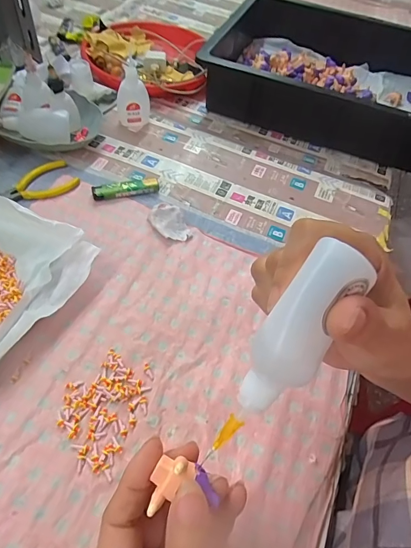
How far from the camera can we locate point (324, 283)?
0.515 feet

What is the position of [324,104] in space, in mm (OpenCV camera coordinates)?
(168, -240, 539)

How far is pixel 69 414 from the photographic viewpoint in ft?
1.057

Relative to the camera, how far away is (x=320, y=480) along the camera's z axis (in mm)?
317

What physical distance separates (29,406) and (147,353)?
0.356 ft

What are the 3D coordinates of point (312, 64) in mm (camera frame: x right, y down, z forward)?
(193, -377, 682)

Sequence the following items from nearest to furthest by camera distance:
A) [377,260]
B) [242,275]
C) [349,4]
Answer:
[377,260], [242,275], [349,4]

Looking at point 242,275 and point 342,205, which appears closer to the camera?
point 242,275

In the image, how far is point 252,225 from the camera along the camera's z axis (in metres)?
0.467

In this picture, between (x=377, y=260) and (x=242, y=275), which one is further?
(x=242, y=275)

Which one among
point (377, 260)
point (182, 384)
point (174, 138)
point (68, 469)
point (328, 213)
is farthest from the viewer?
point (174, 138)

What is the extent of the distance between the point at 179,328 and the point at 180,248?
0.101 meters

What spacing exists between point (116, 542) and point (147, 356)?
190mm

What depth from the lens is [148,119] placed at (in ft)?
1.844

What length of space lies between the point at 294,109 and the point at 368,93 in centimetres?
17.6

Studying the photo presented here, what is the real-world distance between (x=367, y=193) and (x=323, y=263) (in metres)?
0.420

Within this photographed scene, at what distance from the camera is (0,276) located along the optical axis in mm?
374

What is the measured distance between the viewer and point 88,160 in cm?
50.5

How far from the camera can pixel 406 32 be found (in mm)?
690

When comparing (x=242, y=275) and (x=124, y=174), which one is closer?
(x=242, y=275)

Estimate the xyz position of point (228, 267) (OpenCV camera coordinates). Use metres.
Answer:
(0.025, -0.007, 0.426)

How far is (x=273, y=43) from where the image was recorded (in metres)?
0.769

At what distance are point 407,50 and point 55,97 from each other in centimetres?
64.9
